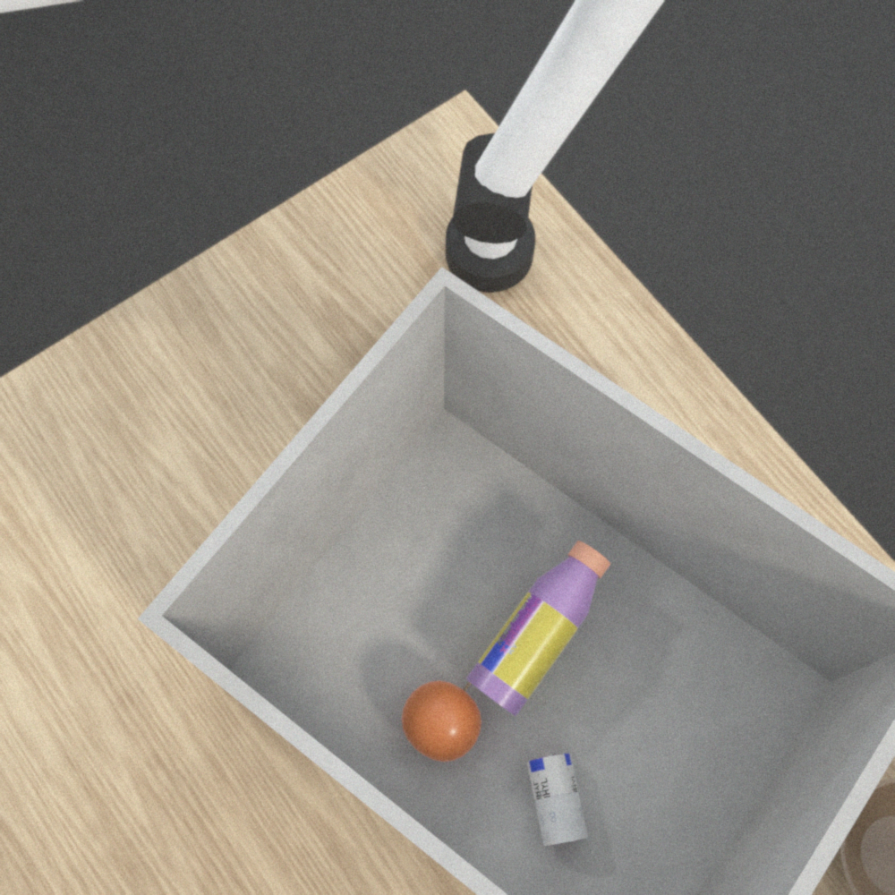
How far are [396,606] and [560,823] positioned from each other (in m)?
0.21

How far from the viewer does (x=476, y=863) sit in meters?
0.82

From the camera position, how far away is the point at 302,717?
0.86 meters

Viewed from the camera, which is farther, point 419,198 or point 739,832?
point 419,198

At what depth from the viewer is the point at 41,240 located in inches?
81.56

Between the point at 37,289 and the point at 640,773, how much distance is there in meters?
1.58

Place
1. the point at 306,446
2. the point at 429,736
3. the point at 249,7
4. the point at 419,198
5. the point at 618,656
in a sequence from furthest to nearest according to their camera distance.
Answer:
the point at 249,7 > the point at 419,198 > the point at 618,656 > the point at 429,736 > the point at 306,446

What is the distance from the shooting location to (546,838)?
80.6 cm

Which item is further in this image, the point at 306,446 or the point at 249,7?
the point at 249,7

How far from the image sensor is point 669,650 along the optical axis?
878 mm

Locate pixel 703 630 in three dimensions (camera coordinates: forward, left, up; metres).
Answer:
(0.884, -0.203, -0.145)

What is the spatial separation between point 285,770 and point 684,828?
30.3 centimetres

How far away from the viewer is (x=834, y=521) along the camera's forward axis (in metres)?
0.92

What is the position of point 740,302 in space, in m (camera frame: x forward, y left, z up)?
(2.035, -0.535, 0.265)

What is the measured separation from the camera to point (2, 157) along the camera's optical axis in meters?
2.13

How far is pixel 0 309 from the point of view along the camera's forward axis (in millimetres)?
2022

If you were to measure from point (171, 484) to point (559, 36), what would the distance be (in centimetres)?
47.1
